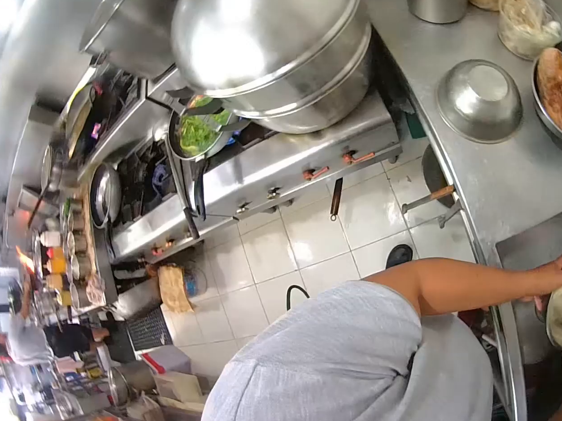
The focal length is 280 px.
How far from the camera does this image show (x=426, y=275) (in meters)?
0.288

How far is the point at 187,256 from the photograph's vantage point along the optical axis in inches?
69.38

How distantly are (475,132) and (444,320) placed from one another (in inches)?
12.33

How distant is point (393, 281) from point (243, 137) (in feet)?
2.001

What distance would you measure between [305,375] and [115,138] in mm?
1227

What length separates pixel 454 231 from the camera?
41.01 inches

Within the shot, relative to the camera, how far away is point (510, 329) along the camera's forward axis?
0.315 m

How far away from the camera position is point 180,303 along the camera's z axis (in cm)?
144.9

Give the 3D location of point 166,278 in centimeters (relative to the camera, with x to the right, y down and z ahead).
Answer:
(-72.5, 41.2, 158.2)

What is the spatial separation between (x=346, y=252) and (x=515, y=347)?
1062 millimetres

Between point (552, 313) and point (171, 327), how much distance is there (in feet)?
7.094

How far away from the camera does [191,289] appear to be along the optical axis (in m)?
1.736

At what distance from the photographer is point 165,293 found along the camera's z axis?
156.6 centimetres

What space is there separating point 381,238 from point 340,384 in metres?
1.222

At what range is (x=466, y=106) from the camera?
1.132 feet

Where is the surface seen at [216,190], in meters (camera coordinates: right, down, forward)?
(-0.211, -0.064, 0.879)

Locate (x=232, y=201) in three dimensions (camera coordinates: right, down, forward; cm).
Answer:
(-17.6, -3.2, 100.0)

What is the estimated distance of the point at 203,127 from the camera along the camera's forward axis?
811 millimetres
